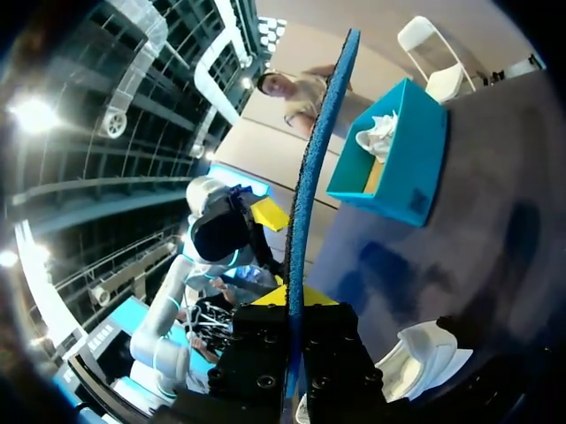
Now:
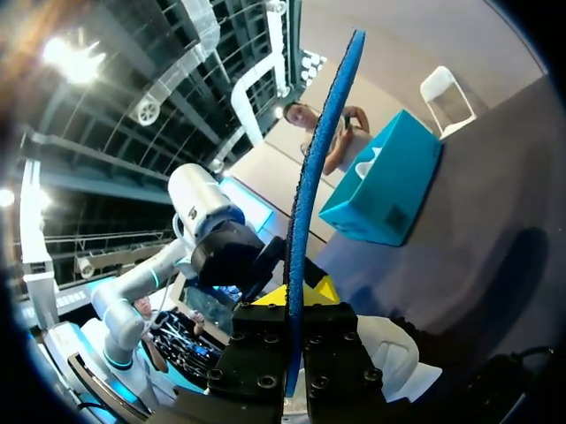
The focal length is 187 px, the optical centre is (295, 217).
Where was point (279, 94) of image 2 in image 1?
[243, 65]
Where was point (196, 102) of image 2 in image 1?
[161, 96]
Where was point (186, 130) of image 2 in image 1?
[158, 127]
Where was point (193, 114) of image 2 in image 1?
[160, 109]
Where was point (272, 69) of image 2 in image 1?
[230, 43]
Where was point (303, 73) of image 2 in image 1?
[263, 39]
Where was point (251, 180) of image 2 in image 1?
[239, 160]
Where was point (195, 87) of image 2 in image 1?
[156, 83]
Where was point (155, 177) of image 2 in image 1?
[140, 182]
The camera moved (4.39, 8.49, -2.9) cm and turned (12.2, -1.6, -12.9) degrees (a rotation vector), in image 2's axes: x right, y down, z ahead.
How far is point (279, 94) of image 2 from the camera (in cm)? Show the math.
Match in image 1: (243, 65)
Lens distortion: too large to triangulate
Estimated depth ≈ 510.4 cm
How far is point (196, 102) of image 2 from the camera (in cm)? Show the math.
Match in image 1: (161, 96)
Lens distortion: too large to triangulate
Estimated depth ≈ 334.5 cm
